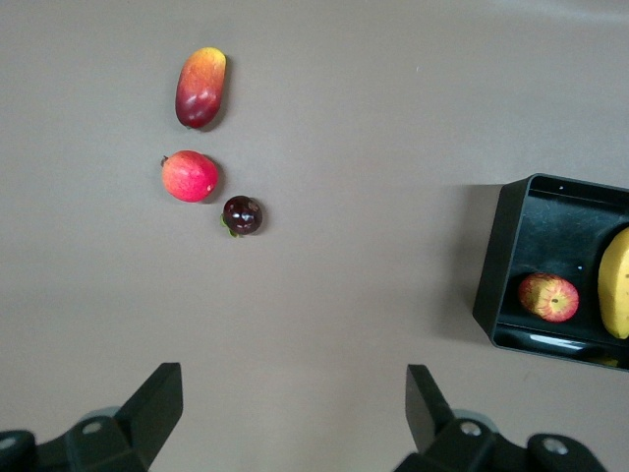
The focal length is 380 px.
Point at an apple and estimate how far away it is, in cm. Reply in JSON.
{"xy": [548, 296], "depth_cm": 54.5}
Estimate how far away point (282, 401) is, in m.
0.651
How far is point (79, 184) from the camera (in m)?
0.626
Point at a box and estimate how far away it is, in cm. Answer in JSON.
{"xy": [503, 257], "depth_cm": 53.3}
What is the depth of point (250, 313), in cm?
63.6
